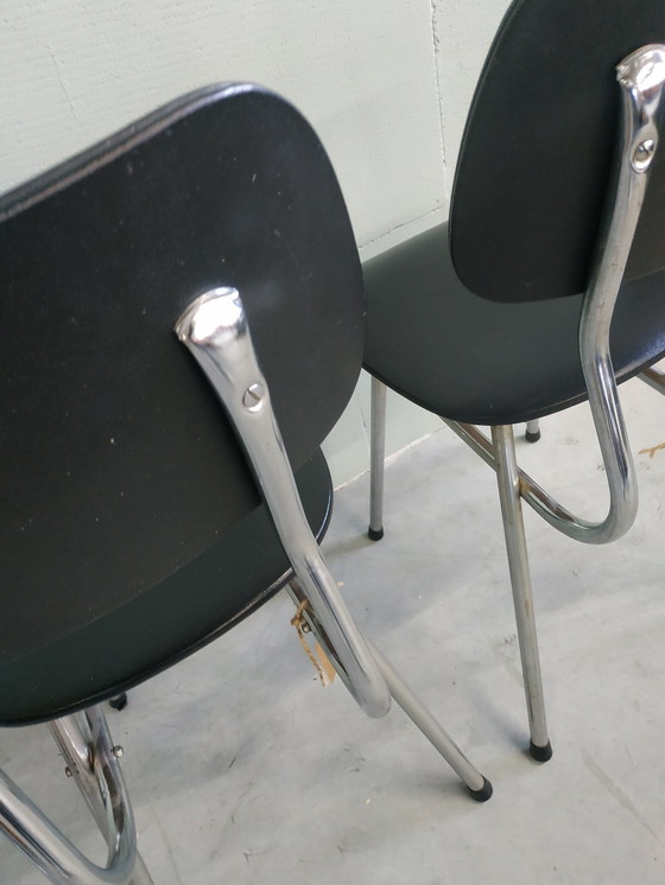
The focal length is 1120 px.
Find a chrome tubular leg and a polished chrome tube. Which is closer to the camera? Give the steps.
Chrome tubular leg: at (520, 589), depth: about 127.4 cm
Polished chrome tube: at (274, 473), depth: about 82.1 cm
Depths: 82.1 < 127.4
Closer: polished chrome tube
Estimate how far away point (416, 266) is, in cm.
133.6
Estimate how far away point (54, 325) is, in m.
0.679
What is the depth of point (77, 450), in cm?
74.1
